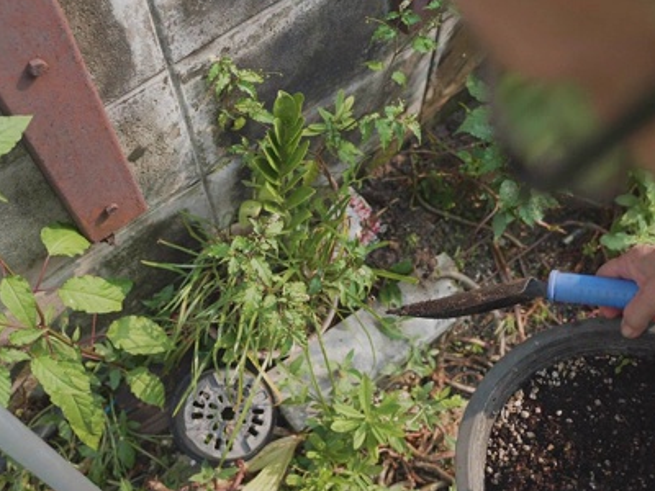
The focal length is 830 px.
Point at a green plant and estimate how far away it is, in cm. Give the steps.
Position in the image: (271, 259)
Edge pixels: (195, 373), (300, 95)
Apparent size = √((300 − 195)² + (373 − 95)²) = 297 px
Actual size ≈ 30.6 cm
Distance = focal length × actual size / apparent size = 830 × 30.6 / 297 = 85.5 cm
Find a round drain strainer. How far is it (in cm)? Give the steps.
Position in the image: (225, 416)
Edge pixels: (174, 432), (272, 401)
Apparent size = √((272 − 174)² + (432 − 401)²) = 103 px
Actual size ≈ 10.9 cm
Distance = focal length × actual size / apparent size = 830 × 10.9 / 103 = 87.8 cm
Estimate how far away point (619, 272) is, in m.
0.71
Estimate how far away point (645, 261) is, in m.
0.69
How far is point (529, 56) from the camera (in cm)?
30.9
